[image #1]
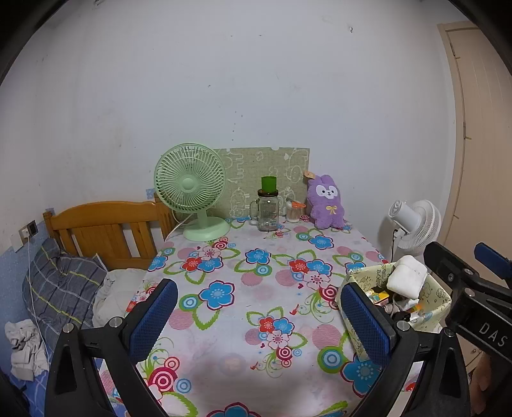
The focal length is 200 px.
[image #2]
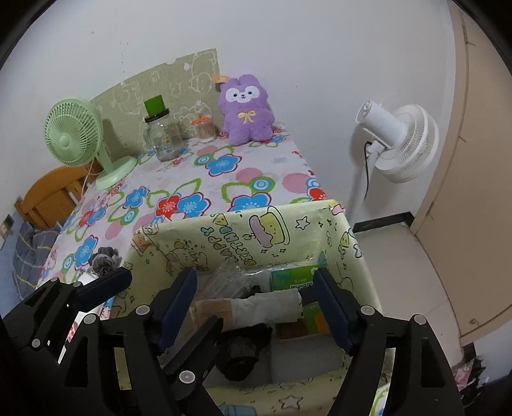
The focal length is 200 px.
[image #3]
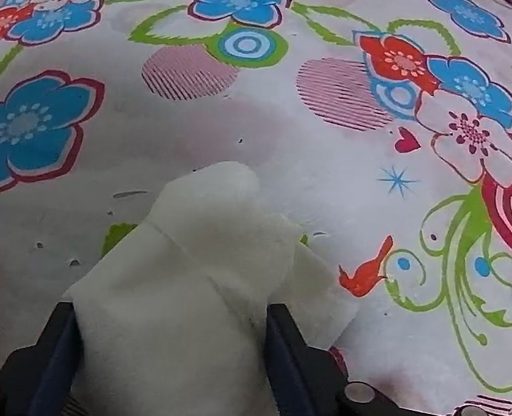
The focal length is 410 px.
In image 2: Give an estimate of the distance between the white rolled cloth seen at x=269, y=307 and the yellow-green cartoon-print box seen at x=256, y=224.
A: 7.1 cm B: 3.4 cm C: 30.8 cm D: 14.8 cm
A
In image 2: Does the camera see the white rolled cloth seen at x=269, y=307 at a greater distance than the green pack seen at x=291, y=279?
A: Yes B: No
B
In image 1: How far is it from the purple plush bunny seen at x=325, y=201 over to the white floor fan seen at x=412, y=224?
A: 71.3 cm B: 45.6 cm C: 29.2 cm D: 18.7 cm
B
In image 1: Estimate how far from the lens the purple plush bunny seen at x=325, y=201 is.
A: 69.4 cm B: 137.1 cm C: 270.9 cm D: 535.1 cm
A
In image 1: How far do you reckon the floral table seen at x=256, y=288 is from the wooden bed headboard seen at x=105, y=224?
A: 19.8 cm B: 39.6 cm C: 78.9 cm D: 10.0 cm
C
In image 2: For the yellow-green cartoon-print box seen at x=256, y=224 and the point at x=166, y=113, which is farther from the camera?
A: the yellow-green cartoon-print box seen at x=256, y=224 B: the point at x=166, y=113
B
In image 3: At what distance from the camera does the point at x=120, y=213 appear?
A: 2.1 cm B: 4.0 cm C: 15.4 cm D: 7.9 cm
C
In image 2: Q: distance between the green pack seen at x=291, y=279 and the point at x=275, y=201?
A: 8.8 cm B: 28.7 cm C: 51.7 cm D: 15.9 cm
D
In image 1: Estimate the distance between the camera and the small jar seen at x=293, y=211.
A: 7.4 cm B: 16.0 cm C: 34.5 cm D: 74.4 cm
D
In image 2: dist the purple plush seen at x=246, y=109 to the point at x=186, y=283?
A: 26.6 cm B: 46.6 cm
B
